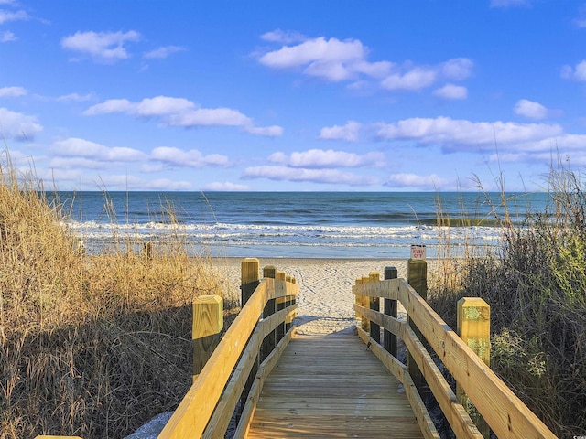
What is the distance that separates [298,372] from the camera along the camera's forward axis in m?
4.83

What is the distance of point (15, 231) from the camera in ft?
17.6

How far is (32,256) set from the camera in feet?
16.8

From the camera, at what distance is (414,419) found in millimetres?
3438

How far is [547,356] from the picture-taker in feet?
10.8

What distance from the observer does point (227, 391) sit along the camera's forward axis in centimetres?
269

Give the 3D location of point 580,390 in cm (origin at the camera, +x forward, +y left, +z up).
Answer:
(328, -196, -116)

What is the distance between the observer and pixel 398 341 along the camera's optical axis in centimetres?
664

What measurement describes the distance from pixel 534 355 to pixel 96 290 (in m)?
4.24

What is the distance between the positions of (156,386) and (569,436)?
3.43 m

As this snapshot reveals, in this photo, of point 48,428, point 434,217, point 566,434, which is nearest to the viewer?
point 566,434

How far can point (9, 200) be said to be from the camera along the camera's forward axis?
561 centimetres

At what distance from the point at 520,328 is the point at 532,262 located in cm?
111

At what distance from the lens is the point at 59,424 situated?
3947 millimetres

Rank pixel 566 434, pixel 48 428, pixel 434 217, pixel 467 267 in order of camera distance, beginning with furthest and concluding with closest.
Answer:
pixel 434 217
pixel 467 267
pixel 48 428
pixel 566 434

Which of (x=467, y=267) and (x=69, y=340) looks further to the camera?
(x=467, y=267)

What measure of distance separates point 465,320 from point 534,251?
2.79m

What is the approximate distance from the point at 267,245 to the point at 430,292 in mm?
16067

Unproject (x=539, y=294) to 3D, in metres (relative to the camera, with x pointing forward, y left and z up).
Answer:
(4.20, -2.15, -0.66)

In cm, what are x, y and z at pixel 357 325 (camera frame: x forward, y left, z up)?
(892, -119, -196)

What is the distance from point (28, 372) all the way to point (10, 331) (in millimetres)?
506

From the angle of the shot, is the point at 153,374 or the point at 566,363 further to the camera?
the point at 153,374
